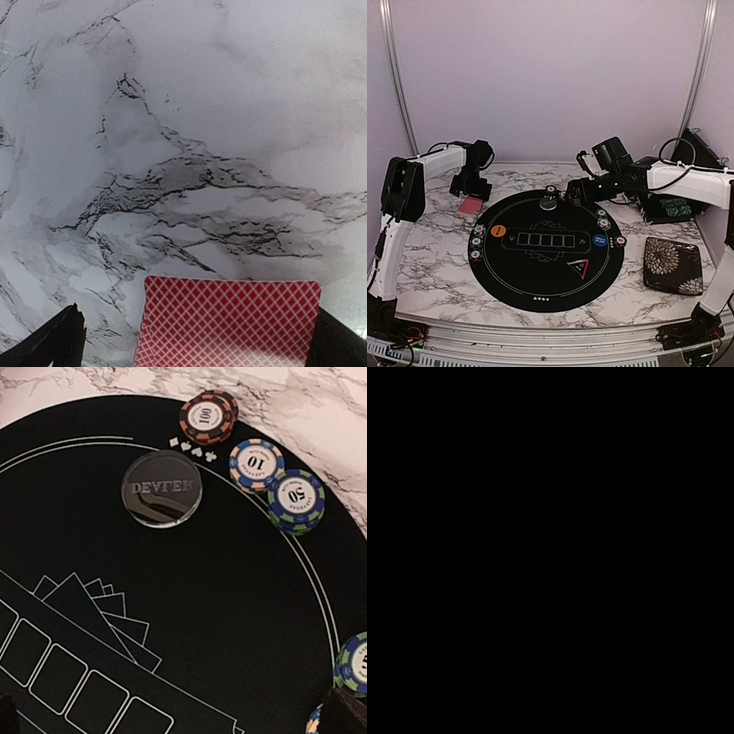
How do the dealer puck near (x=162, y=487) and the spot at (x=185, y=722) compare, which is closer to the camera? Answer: The spot at (x=185, y=722).
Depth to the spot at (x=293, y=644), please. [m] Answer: About 0.22 m.
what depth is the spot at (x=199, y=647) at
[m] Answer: About 0.23 m.
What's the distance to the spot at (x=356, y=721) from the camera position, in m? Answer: About 0.08 m.
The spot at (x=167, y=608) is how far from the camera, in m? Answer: About 0.24 m.
